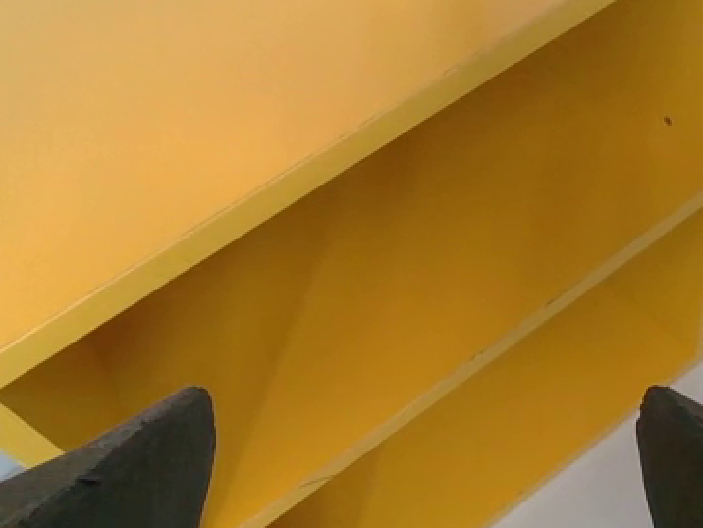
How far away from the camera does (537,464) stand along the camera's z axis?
51.2 cm

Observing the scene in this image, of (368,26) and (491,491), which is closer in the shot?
(368,26)

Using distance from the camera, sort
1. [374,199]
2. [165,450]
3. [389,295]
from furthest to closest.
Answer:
[374,199], [389,295], [165,450]

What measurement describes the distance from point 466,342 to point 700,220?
0.171m

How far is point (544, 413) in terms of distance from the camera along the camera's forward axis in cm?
53.4

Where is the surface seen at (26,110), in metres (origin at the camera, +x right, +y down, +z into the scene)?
(-0.123, -0.058, 0.311)

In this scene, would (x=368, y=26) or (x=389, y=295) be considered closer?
(x=368, y=26)

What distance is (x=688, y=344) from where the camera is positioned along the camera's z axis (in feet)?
1.734

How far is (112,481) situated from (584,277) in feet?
1.038

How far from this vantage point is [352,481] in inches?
21.43

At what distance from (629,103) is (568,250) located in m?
0.102

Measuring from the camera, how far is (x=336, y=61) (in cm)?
27.8

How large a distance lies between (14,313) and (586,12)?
214mm

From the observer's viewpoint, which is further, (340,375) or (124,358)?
(124,358)

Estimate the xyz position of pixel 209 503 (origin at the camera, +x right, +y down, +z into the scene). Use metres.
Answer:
(-0.066, 0.111, 0.358)

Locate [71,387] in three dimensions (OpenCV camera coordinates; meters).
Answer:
(-0.118, 0.053, 0.338)

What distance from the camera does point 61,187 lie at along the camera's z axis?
27.3 centimetres

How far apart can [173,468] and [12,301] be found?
0.455 ft

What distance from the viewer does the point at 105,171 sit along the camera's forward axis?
273 mm

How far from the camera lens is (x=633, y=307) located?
22.40 inches

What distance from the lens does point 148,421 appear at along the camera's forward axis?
0.125 meters

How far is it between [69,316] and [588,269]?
0.827 feet

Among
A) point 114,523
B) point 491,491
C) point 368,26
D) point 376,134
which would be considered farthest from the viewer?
point 491,491
